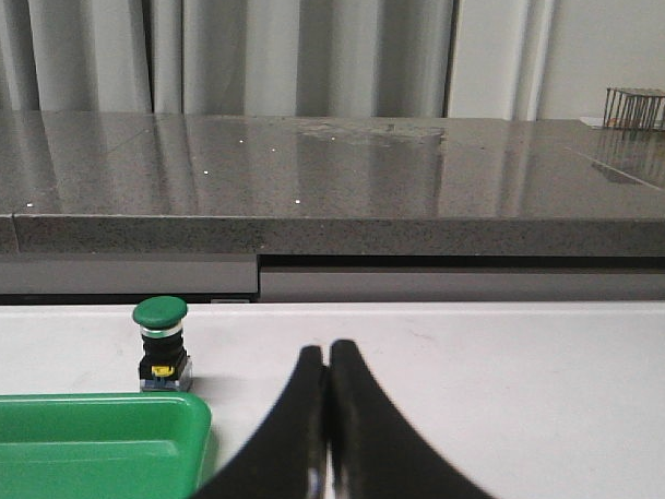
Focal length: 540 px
### the depth at the spot at x=149, y=456?
a: 118.4cm
b: 36.6cm
c: 65.8cm
d: 213.0cm
b

### Measure the spot at x=305, y=363 to the spot at x=175, y=227, straight line.
a: 21.0cm
b: 44.1cm
b

### Depth check: which is nearer the camera, the spot at x=436, y=426 or the spot at x=175, y=227?
a: the spot at x=436, y=426
b: the spot at x=175, y=227
a

### For this image, is the camera closer to the spot at x=35, y=84 or not, when compared with the spot at x=305, y=363?
a: No
b: Yes
a

### Distance from the spot at x=557, y=477 to the spot at x=436, y=426?
a: 16.1cm
b: 2.3cm
c: 4.4cm
d: 8.4cm
d

### Can you tell how far the spot at x=557, y=477 is from the camera?
a: 25.7cm
b: 36.5cm
b

